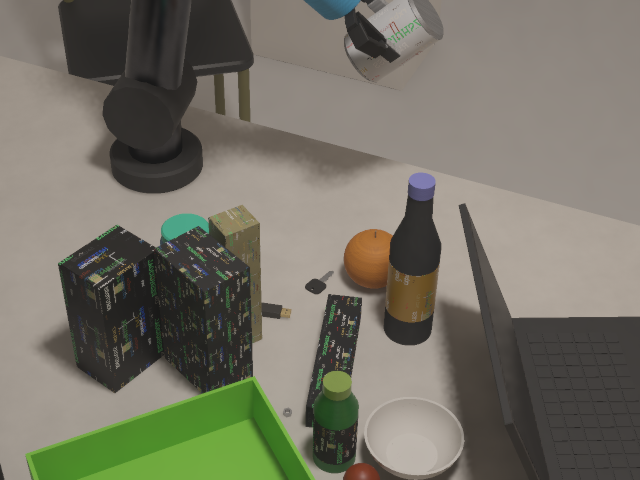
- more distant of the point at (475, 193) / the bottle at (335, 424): the point at (475, 193)
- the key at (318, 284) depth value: 142 cm
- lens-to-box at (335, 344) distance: 129 cm
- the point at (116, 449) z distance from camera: 117 cm
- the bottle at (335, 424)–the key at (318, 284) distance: 31 cm
